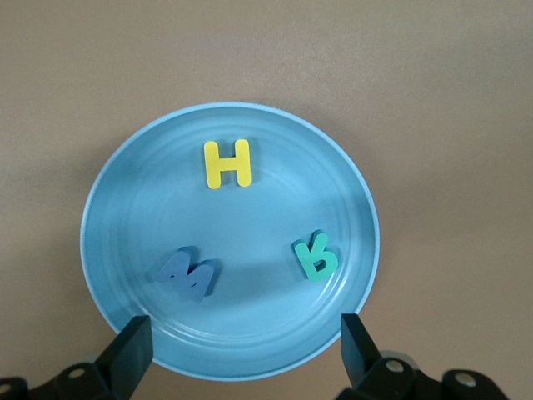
Aiming the tool tip at the blue plate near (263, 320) without moving forward requires 1 cm right and 4 cm down.
The blue plate appears at a camera distance of 25 cm.
